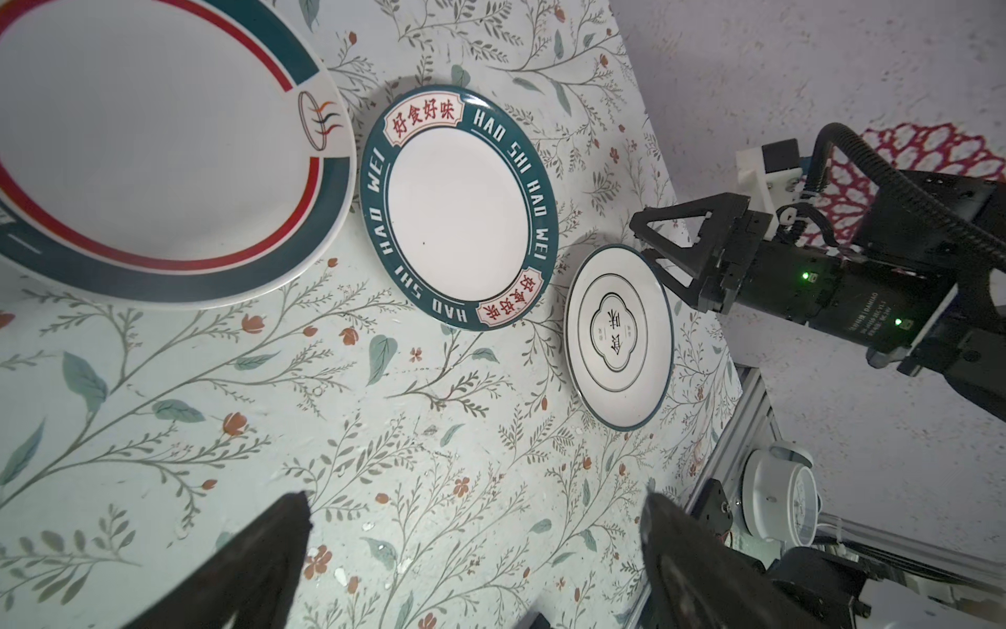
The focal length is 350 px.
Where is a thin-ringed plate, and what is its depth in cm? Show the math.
Position in the image: (620, 326)
Opposite edges: (618, 245), (618, 429)
Apparent span = 429 - 245 = 184 px
Actual span ≈ 18.5 cm
Distance = focal length · actual span / apparent span = 350 · 18.5 / 184 = 35.2 cm
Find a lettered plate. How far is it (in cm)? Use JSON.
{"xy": [456, 188], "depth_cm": 28.7}
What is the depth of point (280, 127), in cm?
21.9
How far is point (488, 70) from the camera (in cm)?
32.1
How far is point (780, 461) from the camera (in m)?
0.50
